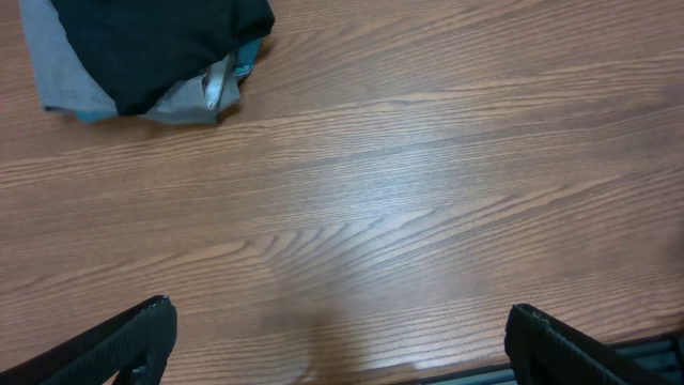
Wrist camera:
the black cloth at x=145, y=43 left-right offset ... Left 0.214 m.
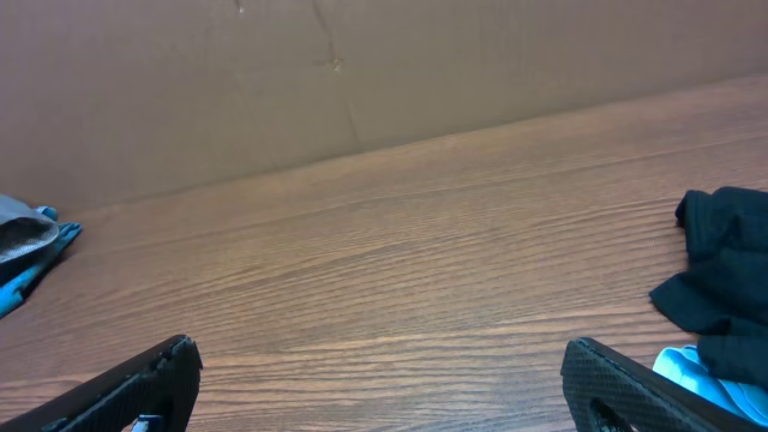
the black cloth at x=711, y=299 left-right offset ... Right 0.220 m.
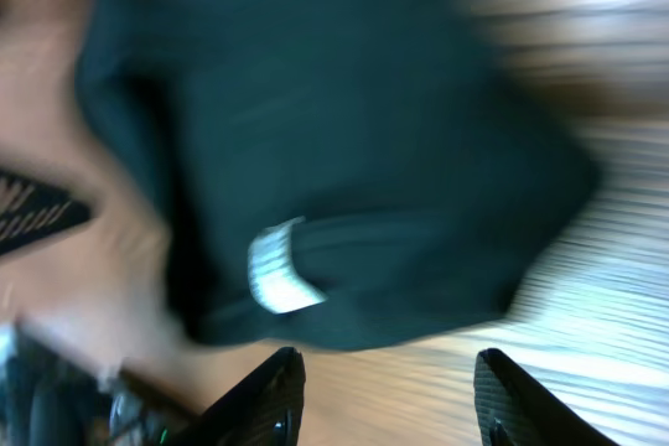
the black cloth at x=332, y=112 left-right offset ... Left 0.026 m.
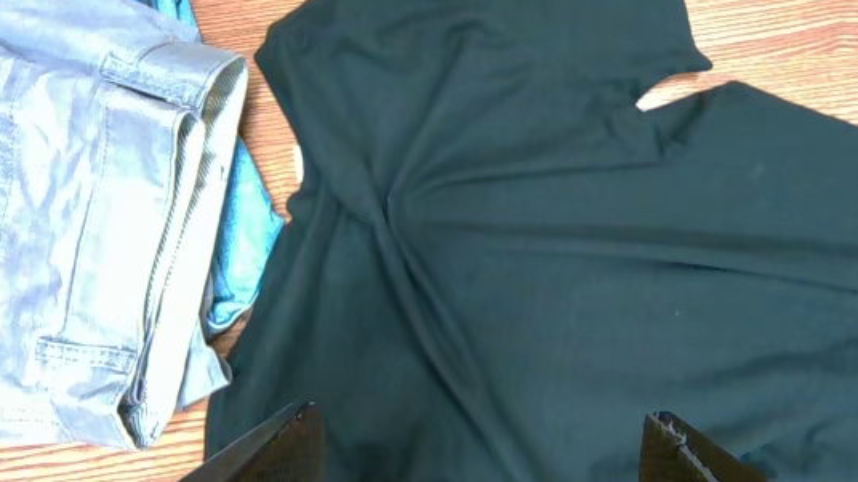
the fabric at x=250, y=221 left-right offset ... Left 0.159 m.
